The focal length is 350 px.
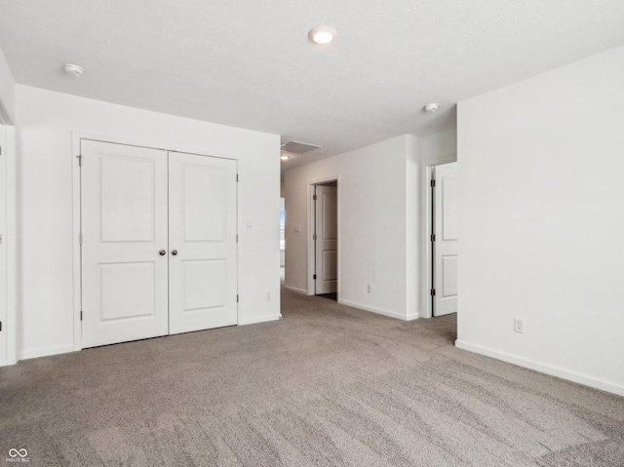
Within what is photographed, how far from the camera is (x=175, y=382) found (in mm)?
2537

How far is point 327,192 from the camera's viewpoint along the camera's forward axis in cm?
630

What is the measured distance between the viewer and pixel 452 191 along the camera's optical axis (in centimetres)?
464

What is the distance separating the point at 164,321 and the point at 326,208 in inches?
137

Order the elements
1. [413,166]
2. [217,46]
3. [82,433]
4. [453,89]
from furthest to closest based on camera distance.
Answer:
[413,166] > [453,89] > [217,46] > [82,433]

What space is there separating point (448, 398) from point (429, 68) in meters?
2.35

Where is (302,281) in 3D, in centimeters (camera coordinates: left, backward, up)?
(17, -637, -88)

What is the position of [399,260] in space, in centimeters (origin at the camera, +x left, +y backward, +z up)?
(-112, -445, -35)

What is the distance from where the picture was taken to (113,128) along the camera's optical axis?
3379mm

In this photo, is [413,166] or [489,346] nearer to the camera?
[489,346]

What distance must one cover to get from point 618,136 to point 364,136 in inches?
102

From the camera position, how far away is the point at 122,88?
2990 mm

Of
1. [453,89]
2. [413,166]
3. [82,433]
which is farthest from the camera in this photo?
[413,166]

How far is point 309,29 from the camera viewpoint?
2135 millimetres

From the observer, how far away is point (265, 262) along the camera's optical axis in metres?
4.37

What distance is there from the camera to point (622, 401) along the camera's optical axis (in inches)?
87.8

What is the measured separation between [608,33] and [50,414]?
414 cm

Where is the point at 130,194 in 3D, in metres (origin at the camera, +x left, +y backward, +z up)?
(1.82, -3.47, 0.39)

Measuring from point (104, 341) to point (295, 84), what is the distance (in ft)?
9.79

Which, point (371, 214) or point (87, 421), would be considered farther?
point (371, 214)

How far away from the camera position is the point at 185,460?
1654 mm

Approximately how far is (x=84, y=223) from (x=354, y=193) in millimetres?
3386

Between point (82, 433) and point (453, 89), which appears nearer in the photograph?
point (82, 433)
